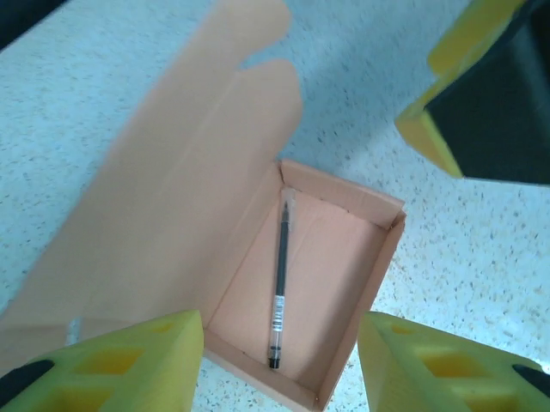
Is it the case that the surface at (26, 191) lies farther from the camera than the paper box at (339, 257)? yep
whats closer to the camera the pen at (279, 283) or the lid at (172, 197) lid
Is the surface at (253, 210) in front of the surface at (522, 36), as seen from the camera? nope
